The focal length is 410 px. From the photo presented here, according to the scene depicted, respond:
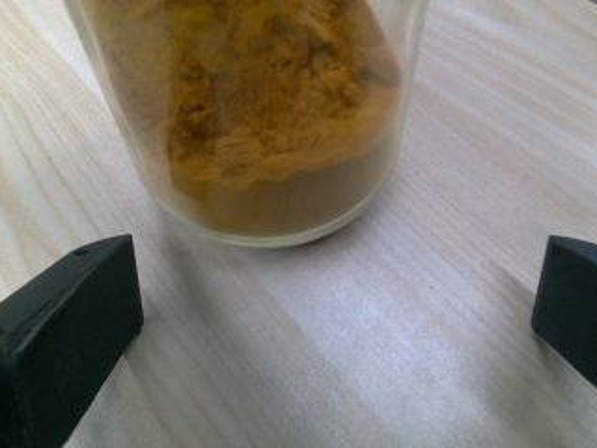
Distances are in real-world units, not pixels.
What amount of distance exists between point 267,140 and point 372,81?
2.8cm

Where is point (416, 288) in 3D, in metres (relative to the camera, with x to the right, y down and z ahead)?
(0.037, 0.020, 0.125)

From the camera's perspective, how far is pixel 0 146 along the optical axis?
0.150m

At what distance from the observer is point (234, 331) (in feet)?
0.391

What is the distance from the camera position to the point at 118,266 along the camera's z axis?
0.084 meters

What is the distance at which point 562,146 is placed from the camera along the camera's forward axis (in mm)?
151

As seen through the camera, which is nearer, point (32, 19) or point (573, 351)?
point (573, 351)

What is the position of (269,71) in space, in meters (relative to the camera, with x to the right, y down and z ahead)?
(-0.005, -0.027, 0.071)

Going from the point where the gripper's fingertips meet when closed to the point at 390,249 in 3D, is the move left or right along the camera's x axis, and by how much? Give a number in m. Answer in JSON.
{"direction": "right", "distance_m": 0.021}

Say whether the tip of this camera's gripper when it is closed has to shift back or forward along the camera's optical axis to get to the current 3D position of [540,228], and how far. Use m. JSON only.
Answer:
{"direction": "forward", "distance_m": 0.023}

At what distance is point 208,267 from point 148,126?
59 mm

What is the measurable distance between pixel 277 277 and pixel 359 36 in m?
0.073

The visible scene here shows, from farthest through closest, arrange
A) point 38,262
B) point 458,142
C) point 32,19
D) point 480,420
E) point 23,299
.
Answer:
point 32,19 → point 458,142 → point 38,262 → point 480,420 → point 23,299

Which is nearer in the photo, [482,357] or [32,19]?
[482,357]

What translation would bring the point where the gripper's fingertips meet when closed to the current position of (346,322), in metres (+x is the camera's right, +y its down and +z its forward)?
(0.005, 0.023, 0.008)

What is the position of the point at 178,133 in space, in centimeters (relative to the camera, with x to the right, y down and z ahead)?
(-2.3, -1.7, 7.7)

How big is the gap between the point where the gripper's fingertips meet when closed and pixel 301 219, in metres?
0.012

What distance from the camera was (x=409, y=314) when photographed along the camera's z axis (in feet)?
0.399

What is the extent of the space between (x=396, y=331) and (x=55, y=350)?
8.8 cm

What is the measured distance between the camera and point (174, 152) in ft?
0.267

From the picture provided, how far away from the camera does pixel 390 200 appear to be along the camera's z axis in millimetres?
140

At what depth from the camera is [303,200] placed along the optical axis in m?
0.110

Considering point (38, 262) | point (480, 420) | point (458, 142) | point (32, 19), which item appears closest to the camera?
point (480, 420)

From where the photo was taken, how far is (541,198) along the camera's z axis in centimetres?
14.0

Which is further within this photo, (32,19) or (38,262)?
(32,19)

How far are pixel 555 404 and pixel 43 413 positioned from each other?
0.121 m

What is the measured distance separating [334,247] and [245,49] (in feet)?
0.255
